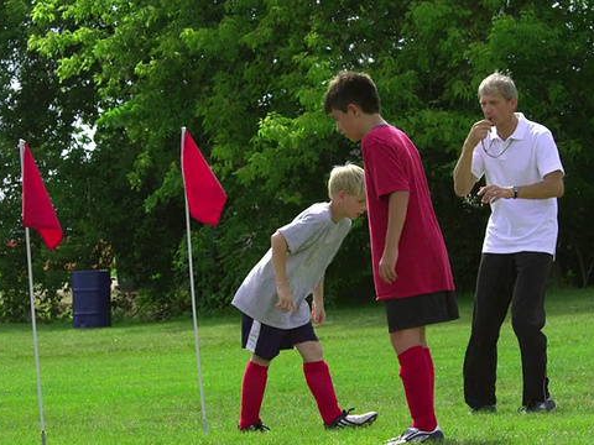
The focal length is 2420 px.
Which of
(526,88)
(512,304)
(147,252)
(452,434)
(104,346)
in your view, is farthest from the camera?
(147,252)

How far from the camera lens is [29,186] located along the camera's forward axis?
14.6m

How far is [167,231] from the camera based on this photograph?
5618 centimetres

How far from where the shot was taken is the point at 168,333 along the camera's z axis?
40845 millimetres

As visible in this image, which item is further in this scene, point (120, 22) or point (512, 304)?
point (120, 22)

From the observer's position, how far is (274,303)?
14.6 metres

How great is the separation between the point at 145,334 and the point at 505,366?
1992cm

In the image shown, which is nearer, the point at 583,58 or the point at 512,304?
the point at 512,304

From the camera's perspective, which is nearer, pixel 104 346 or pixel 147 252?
pixel 104 346

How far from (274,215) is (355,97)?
36.0 metres

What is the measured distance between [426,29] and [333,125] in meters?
2.39

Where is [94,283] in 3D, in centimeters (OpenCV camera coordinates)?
(-402, 122, 4814)

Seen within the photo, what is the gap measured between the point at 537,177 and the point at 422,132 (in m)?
27.9

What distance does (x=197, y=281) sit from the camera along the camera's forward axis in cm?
5119

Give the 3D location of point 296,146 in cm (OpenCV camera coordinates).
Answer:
(-1, -134, 4247)

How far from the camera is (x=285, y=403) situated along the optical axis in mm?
18848

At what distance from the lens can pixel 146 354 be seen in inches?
1298

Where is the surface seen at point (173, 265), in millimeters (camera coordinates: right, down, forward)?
(-2751, 954, 54091)

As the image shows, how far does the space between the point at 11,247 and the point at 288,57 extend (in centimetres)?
1120

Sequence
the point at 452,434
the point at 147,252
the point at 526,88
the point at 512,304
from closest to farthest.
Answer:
the point at 452,434, the point at 512,304, the point at 526,88, the point at 147,252

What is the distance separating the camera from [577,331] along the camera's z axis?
1132 inches

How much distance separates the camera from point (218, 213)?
51.2 ft

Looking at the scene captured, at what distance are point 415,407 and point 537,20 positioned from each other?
99.8ft
